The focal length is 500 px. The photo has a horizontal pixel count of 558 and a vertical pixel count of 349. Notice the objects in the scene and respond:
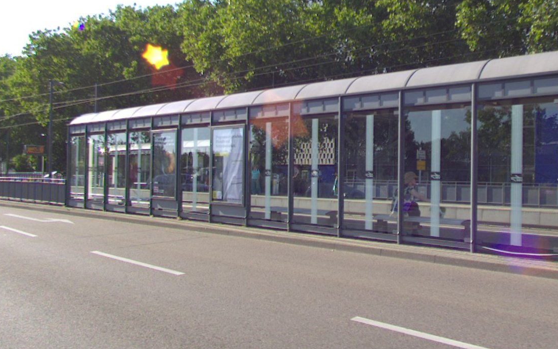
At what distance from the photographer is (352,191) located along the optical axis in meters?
25.4

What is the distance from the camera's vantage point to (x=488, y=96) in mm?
7535

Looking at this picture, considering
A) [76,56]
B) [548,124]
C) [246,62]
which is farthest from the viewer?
[76,56]

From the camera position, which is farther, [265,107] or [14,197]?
[14,197]

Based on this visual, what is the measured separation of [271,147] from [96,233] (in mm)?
4609

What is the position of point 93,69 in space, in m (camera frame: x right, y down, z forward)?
(-18.74, -10.43, 53.65)

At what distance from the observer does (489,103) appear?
8.03 metres

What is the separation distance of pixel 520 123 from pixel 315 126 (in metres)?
4.14

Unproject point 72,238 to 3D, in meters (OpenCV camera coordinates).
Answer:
(-4.41, 1.33, 11.51)

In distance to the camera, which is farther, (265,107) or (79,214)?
(79,214)

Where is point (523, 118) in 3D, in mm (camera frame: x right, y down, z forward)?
(3627, -811, 7106)

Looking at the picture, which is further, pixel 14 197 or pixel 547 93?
pixel 14 197

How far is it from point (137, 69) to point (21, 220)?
109 ft

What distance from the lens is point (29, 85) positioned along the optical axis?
55140mm

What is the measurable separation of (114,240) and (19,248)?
172 centimetres

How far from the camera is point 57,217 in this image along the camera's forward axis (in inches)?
661

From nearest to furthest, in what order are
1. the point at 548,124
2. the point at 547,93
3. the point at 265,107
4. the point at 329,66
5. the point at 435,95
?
the point at 547,93, the point at 435,95, the point at 265,107, the point at 329,66, the point at 548,124

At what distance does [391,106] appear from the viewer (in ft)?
28.9

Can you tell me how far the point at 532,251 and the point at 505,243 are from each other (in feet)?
2.49

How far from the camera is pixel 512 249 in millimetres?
8022

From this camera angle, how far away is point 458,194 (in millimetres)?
21221

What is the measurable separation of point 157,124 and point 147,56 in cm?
3351

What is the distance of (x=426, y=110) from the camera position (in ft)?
30.4
